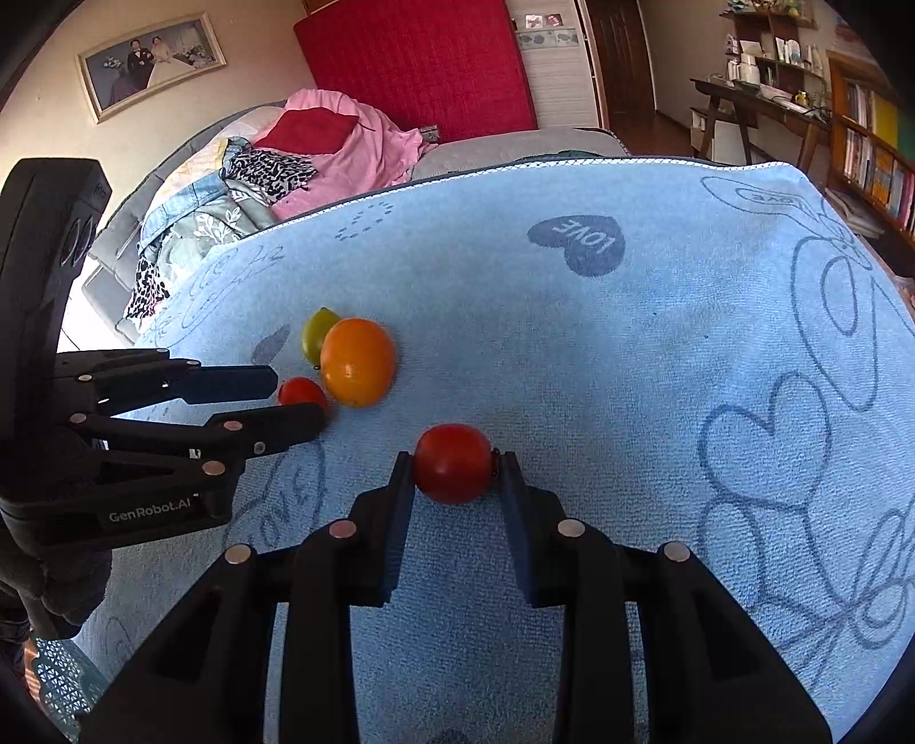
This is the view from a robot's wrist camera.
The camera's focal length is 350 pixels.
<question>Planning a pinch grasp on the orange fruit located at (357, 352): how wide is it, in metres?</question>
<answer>roughly 0.035 m</answer>
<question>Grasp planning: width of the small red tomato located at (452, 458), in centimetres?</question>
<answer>roughly 2.6 cm</answer>
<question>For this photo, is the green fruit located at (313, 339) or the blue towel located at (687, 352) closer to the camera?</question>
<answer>the blue towel</answer>
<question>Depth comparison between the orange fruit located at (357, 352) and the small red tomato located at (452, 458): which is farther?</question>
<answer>the orange fruit</answer>
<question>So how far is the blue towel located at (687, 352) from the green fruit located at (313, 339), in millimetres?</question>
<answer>roughly 182 mm</answer>
